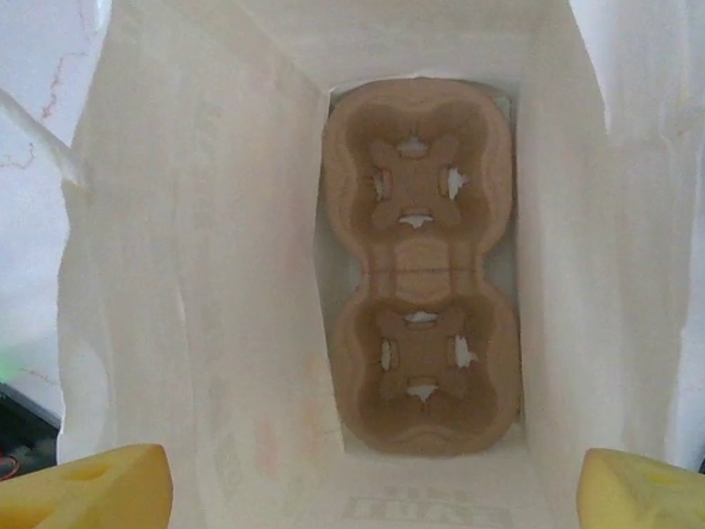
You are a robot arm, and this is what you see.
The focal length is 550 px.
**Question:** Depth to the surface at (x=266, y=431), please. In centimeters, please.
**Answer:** The surface at (x=266, y=431) sits about 22.8 cm away.

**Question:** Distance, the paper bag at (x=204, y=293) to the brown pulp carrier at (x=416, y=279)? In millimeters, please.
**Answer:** 158 mm

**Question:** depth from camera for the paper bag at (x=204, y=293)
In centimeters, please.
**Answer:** Depth: 18.0 cm.

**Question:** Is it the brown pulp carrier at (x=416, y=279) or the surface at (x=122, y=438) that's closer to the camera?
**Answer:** The surface at (x=122, y=438) is closer.

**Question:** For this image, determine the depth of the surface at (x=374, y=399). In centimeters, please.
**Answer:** Its depth is about 33.5 cm.

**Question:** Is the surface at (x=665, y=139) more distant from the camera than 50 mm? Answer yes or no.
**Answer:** Yes.

